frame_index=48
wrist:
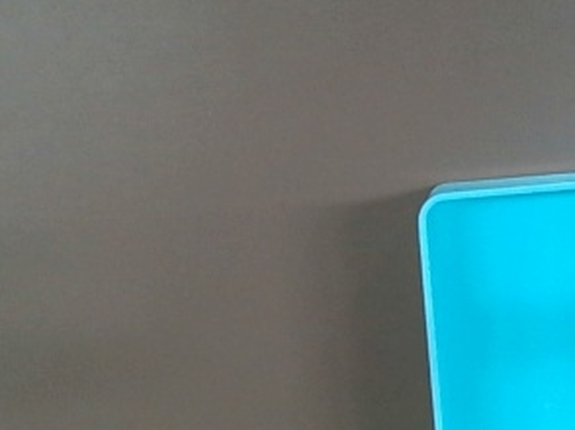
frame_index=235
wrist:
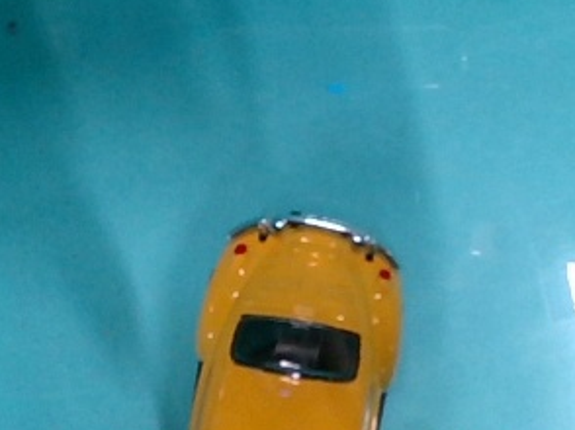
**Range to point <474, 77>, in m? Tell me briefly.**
I'd say 0.171 m.

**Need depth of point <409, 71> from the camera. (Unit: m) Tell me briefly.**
I'd estimate 0.172 m.

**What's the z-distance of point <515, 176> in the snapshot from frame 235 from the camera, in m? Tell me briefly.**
Its depth is about 0.175 m.

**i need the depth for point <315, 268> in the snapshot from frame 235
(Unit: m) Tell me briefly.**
Roughly 0.159 m from the viewpoint.

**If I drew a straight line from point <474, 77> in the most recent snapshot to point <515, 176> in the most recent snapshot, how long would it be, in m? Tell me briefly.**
The distance is about 0.026 m.

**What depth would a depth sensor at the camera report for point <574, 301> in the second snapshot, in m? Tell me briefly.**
The camera is 0.180 m from point <574, 301> in the second snapshot.

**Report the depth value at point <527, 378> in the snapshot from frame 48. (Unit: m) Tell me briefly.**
Approximately 0.506 m.

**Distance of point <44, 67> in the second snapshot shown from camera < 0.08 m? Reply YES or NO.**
NO

